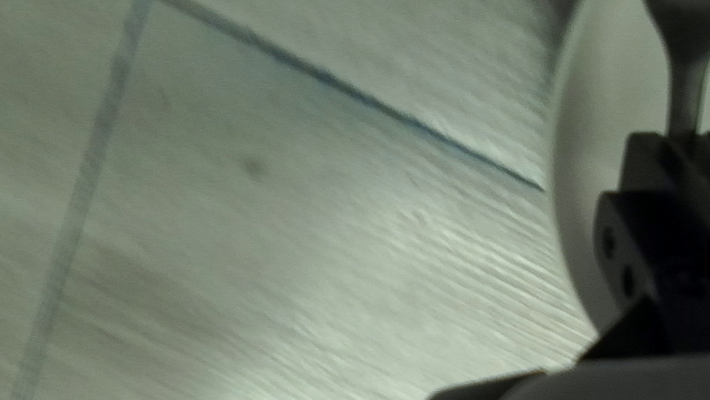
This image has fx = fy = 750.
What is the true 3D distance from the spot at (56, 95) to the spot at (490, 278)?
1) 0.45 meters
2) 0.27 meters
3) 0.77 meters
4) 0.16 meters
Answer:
4
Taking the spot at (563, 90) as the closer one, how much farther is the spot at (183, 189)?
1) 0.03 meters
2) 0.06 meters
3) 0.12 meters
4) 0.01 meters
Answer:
2
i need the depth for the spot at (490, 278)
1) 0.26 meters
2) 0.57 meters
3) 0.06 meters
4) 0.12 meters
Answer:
1
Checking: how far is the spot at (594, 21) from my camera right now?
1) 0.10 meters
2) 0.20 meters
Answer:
2
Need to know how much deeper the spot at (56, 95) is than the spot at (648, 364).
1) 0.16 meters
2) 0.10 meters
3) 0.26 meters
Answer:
1
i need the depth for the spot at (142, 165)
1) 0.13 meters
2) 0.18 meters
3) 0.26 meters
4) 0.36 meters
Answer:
3
